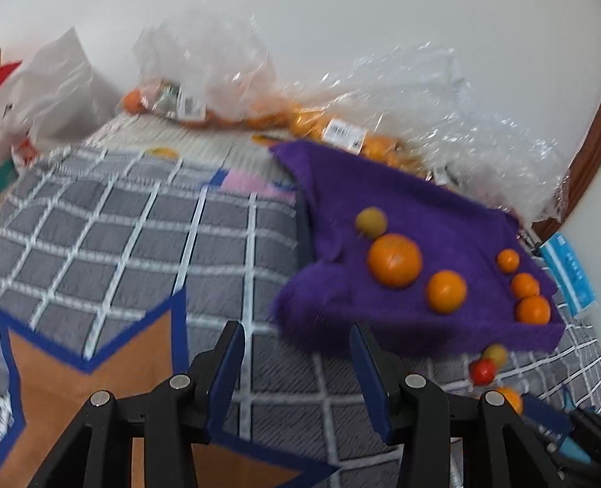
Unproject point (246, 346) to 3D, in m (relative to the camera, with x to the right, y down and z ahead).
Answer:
(-0.029, 0.055, 0.140)

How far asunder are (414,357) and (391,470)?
79 millimetres

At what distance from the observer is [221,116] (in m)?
0.309

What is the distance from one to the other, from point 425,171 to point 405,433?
383mm

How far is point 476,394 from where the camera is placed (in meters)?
0.158

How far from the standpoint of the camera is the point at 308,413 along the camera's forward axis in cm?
12.3

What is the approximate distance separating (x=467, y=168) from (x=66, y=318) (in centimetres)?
48.5

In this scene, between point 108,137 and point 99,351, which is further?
point 108,137

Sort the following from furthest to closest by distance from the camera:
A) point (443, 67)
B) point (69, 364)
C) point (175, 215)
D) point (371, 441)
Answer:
point (443, 67) → point (175, 215) → point (371, 441) → point (69, 364)

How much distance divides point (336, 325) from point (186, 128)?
0.298 metres

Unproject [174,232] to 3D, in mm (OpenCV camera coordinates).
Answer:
(-90, -9, 185)

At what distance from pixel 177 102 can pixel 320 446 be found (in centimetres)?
34.9

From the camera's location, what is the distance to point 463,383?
6.40 inches

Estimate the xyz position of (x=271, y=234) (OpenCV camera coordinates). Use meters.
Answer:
(-0.022, -0.007, 0.208)

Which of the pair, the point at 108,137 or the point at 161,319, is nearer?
the point at 161,319

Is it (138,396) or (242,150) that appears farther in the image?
(242,150)

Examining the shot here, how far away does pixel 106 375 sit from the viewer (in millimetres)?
101

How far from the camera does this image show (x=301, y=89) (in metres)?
0.373

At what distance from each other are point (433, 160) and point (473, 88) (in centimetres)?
20.8

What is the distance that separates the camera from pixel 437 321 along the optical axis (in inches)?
5.92

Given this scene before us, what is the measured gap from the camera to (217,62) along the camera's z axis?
8.66 inches

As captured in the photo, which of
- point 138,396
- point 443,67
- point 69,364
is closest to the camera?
point 138,396

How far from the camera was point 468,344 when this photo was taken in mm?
169
